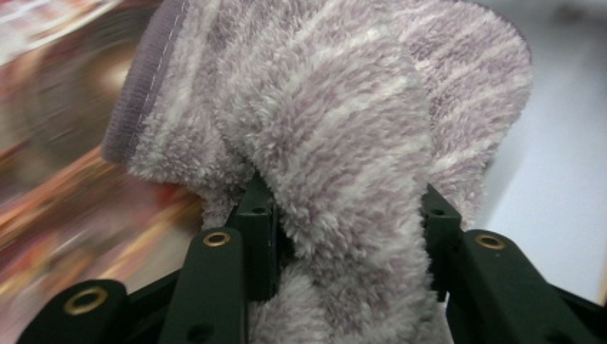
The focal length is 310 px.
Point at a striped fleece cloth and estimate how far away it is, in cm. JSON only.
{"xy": [337, 129], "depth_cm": 6.9}
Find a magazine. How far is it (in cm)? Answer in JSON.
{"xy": [50, 178], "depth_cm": 12.1}
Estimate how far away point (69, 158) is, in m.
0.126
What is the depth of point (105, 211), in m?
0.115
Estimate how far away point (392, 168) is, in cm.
6.6
